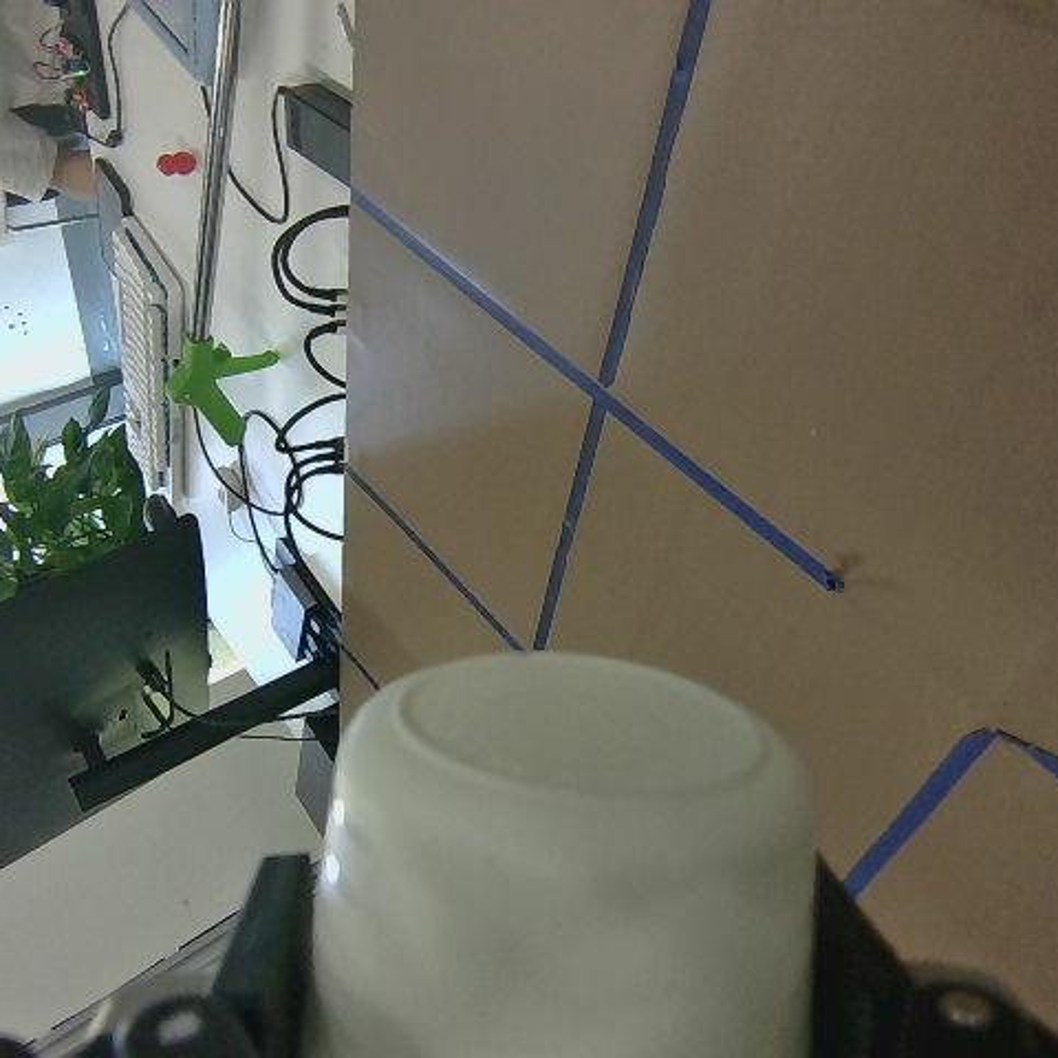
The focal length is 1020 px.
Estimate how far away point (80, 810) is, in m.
1.21
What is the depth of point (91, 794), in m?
1.10
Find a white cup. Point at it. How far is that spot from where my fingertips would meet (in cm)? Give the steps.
Where the fingertips would meet: at (537, 906), depth ≈ 16.0 cm
White cup: at (567, 871), depth ≈ 10.7 cm
Ahead = object depth - fingertip depth = 10.7 - 16.0 = -5.3 cm
Right of the fingertips ≈ 0.0 cm
Down from the fingertips ≈ -2.3 cm
Distance = √(ahead² + right² + down²) = √((-5.3)² + 0.0² + (-2.3)²) = 5.8 cm
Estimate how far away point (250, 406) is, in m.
1.15
